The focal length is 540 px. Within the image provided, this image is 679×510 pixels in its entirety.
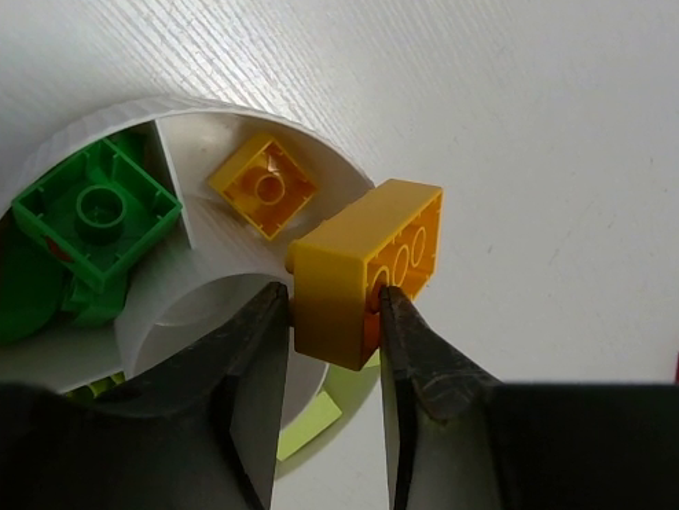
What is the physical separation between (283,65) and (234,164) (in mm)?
68

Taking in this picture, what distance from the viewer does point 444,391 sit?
0.077 metres

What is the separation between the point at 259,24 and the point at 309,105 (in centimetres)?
4.5

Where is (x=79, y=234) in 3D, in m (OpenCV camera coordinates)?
(-0.075, -0.006, 0.157)

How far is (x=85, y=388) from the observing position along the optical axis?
0.596 ft

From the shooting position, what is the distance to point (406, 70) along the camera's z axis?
0.289 m

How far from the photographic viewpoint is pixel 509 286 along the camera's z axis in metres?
0.380

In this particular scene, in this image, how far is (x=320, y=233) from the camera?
14.1 centimetres

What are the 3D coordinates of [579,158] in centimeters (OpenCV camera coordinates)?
(16.8, -6.8, 37.1)

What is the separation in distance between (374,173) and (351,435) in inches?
6.80

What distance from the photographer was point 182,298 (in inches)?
5.99

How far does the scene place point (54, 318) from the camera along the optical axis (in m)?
0.195

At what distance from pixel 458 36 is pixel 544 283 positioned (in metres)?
0.195

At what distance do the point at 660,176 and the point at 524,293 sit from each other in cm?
15.5

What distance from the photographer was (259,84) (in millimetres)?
257

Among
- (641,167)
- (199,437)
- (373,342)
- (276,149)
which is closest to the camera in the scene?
(199,437)

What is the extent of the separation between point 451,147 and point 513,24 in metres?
0.081

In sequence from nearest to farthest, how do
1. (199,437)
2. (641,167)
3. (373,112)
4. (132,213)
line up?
(199,437)
(132,213)
(373,112)
(641,167)

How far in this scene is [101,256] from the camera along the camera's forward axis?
0.159 meters

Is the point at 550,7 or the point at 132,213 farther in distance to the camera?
the point at 550,7

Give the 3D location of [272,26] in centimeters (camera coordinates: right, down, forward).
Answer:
(-3.1, -10.7, 25.1)

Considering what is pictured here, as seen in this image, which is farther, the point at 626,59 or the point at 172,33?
the point at 626,59

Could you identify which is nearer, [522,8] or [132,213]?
[132,213]
